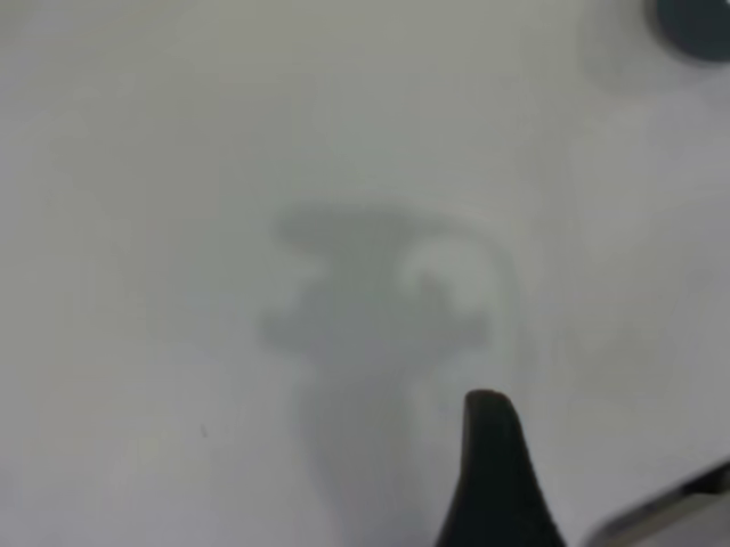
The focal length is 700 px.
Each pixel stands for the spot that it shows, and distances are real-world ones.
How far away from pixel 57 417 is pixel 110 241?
150 millimetres

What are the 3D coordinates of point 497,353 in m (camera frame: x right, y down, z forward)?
(0.097, 0.056, 0.541)

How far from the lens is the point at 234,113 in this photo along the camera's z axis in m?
0.544

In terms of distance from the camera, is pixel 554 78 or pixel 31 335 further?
pixel 31 335

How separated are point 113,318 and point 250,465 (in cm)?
16.1

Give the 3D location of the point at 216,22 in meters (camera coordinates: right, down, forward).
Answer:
(-0.120, -0.200, 0.540)

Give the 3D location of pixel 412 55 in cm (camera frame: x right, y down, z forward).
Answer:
(3.0, -17.2, 53.2)

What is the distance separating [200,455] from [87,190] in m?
0.229

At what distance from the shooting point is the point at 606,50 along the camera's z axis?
0.520m

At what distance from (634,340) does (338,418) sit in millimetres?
236

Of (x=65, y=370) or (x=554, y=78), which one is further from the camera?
(x=65, y=370)

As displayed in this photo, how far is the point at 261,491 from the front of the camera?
3.71 inches

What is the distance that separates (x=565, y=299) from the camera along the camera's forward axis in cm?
53.5

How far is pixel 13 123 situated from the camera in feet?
1.826

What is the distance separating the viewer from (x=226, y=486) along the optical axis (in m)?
0.564

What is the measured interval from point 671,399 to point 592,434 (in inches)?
2.53

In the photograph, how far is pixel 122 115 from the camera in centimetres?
55.0

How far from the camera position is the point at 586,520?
0.545 metres

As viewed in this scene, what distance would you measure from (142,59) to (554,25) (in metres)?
0.315

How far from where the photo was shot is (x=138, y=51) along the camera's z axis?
1.791 feet
